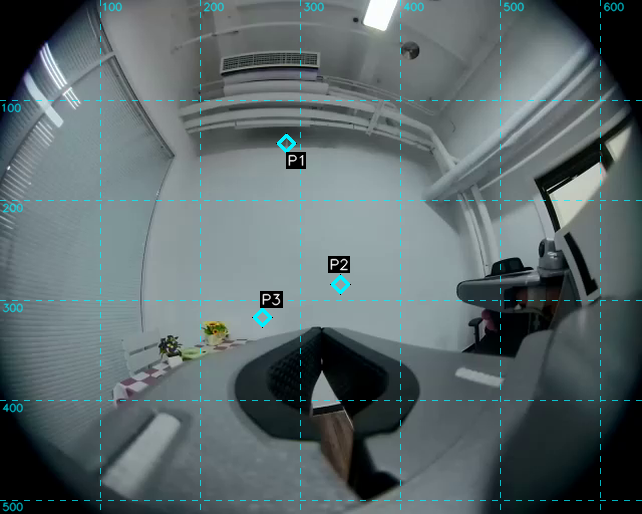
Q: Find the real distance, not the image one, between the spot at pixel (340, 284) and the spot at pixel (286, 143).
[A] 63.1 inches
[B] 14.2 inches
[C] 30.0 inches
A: [A]
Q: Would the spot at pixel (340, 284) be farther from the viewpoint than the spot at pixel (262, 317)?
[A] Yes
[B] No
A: [A]
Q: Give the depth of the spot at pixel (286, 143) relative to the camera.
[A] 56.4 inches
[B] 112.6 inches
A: [A]
